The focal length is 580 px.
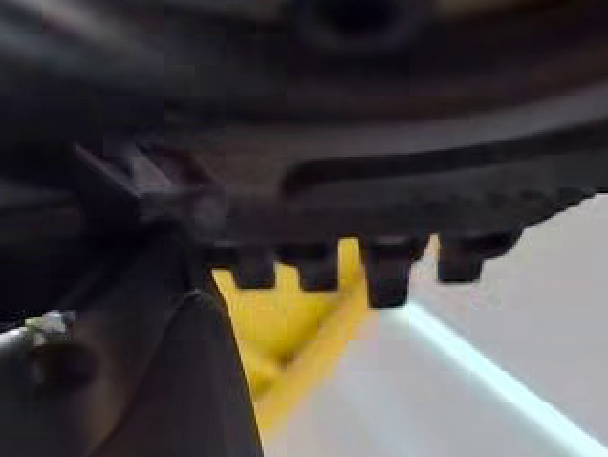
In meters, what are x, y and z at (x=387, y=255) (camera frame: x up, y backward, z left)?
(-0.004, -0.090, -0.013)

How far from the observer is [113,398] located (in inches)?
2.08

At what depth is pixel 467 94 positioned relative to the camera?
57 millimetres

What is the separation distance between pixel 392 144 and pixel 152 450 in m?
0.04

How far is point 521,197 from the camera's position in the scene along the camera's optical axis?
2.59 inches

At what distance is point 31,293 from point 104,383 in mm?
12

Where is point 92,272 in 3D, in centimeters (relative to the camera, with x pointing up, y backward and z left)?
(-0.4, -5.7, 2.1)

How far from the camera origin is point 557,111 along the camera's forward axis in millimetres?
58

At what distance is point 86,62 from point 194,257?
2.2 cm

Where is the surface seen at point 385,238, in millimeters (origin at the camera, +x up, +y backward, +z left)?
(-1, -72, -10)

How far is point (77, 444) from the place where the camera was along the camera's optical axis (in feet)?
0.17

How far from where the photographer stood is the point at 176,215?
6.2cm

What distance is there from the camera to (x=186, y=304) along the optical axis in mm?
61

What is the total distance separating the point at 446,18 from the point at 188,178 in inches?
1.12

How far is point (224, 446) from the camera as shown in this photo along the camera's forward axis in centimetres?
6.2

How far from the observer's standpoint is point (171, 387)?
2.28 inches
